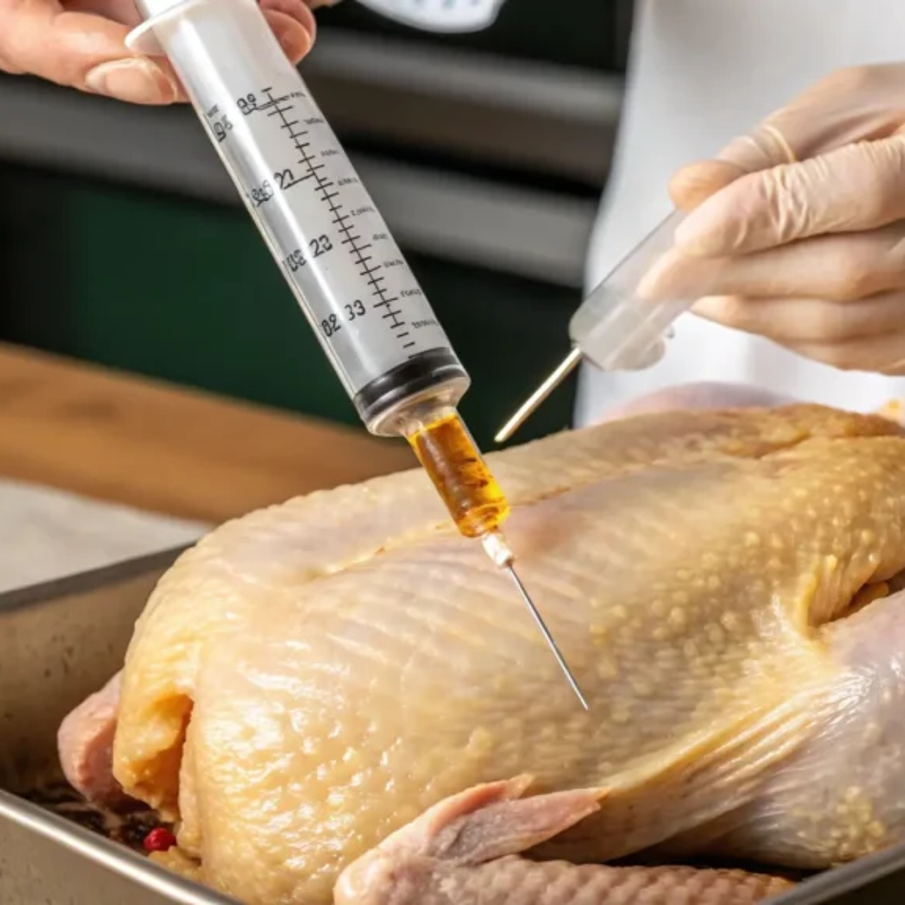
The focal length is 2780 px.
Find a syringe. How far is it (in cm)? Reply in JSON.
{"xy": [616, 322], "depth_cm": 82.3}
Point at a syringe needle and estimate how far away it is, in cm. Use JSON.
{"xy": [547, 635], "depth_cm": 74.3}
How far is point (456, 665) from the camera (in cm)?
73.7
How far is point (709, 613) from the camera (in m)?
0.766
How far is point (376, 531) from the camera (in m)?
0.796
